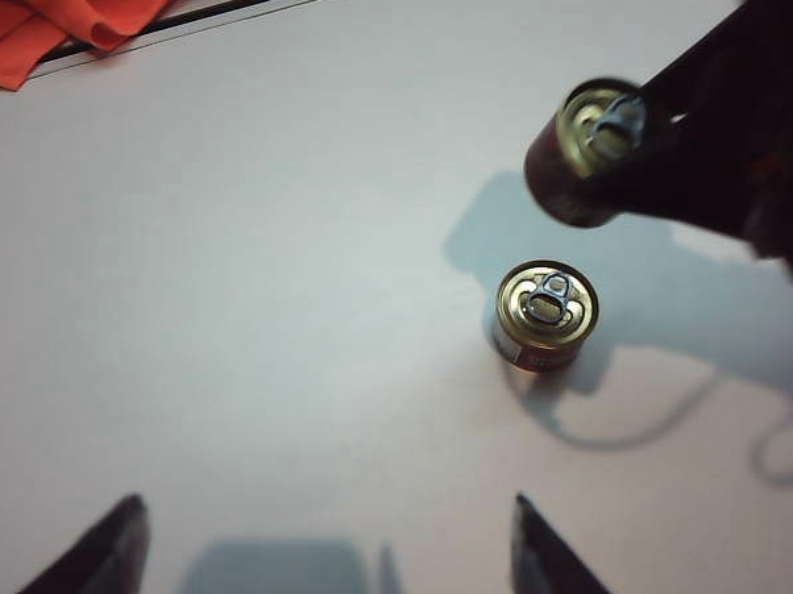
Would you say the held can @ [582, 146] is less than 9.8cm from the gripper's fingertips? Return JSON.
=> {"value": false}
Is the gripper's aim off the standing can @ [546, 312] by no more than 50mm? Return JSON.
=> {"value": false}
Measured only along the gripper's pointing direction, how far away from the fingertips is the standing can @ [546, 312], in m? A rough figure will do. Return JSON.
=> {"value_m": 0.19}
